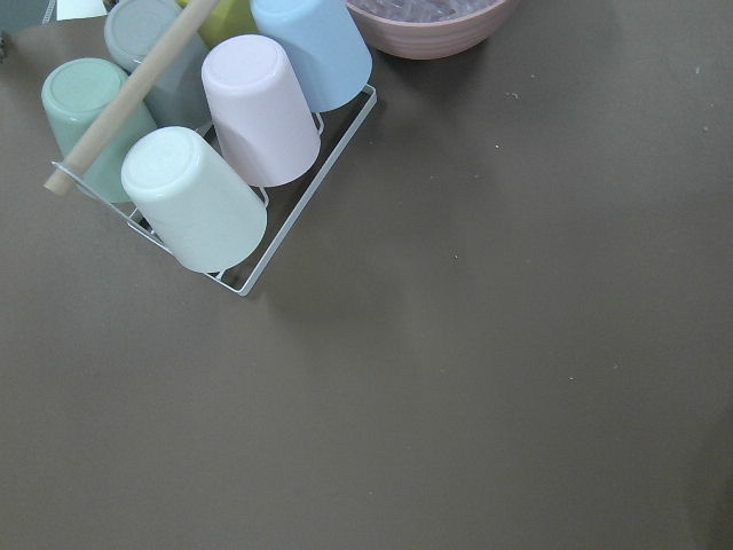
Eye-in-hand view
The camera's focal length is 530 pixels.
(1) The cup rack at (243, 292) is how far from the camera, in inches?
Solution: 18.3
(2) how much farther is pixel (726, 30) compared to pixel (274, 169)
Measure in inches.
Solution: 4.1
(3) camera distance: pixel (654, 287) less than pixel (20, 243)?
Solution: yes
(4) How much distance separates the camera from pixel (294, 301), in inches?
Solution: 18.2
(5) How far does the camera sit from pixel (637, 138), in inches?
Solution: 18.5
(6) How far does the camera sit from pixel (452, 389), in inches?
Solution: 16.9
